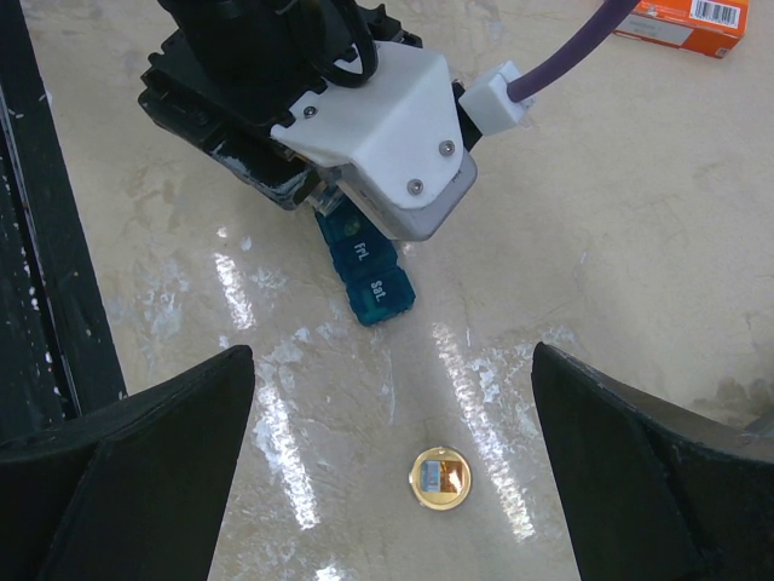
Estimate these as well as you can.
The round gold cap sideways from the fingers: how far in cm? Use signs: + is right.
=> +2.7
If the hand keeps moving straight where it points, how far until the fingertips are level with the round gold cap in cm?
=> 1.8
